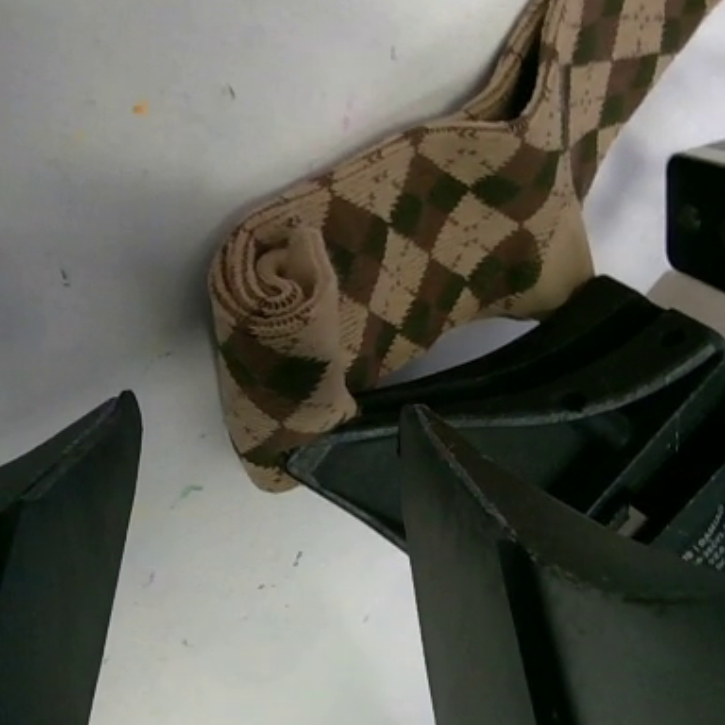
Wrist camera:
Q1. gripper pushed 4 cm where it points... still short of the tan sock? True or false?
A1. true

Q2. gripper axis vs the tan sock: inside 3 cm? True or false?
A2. false

